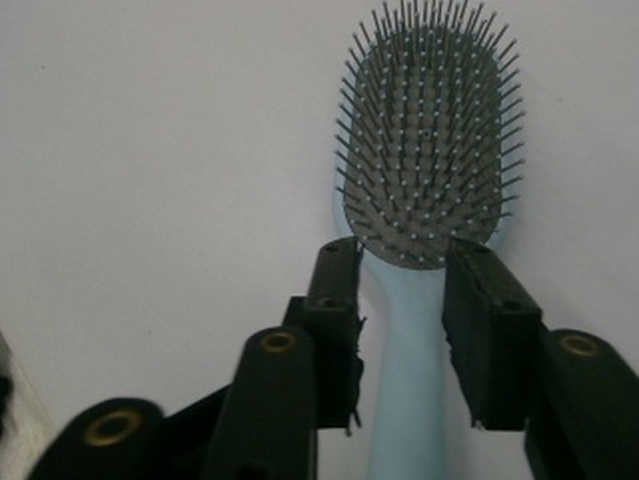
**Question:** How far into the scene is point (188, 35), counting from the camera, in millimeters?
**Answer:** 229 millimeters.

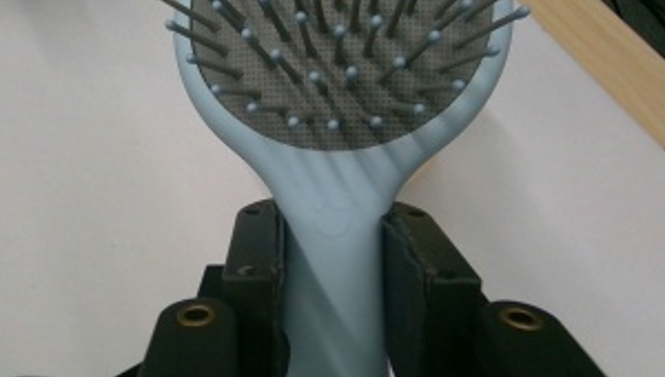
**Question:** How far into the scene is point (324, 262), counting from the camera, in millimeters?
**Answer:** 89 millimeters.

